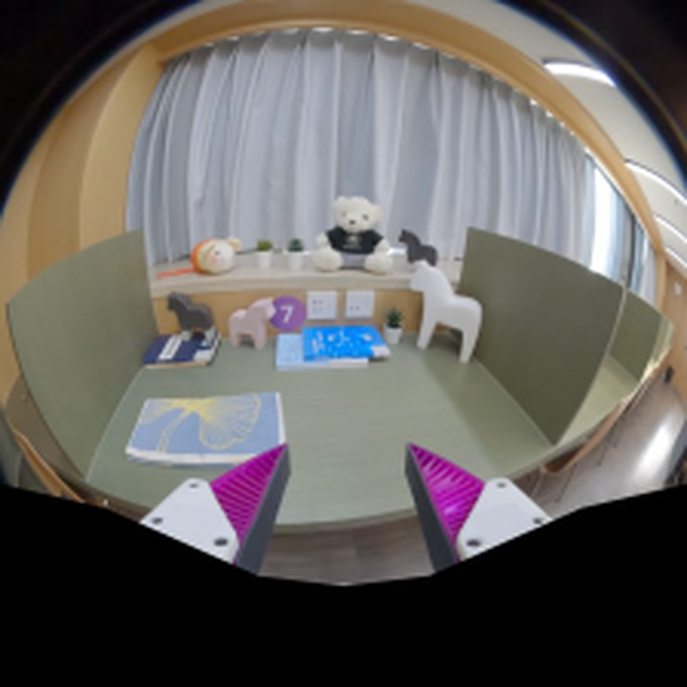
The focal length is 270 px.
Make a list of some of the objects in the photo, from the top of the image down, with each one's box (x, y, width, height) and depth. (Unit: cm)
1. white teddy bear: [313, 196, 80, 80], 80.8 cm
2. black horse figurine: [399, 230, 40, 37], 84.7 cm
3. orange and white plush toy: [156, 236, 86, 40], 72.7 cm
4. small potted plant: [255, 239, 18, 28], 82.9 cm
5. small potted plant: [288, 239, 16, 31], 81.1 cm
6. white horse figurine: [411, 261, 71, 101], 74.0 cm
7. white wall socket: [347, 291, 27, 28], 83.5 cm
8. white wall socket: [307, 291, 30, 28], 81.3 cm
9. black horse figurine: [169, 291, 46, 53], 69.0 cm
10. purple round sign: [270, 297, 37, 34], 80.9 cm
11. pink horse figurine: [227, 297, 49, 53], 73.0 cm
12. small potted plant: [383, 307, 22, 37], 83.0 cm
13. blue book: [304, 325, 86, 37], 78.5 cm
14. dark blue book: [144, 334, 77, 34], 67.2 cm
15. blue book: [276, 334, 92, 37], 76.3 cm
16. blue book: [126, 393, 159, 73], 48.1 cm

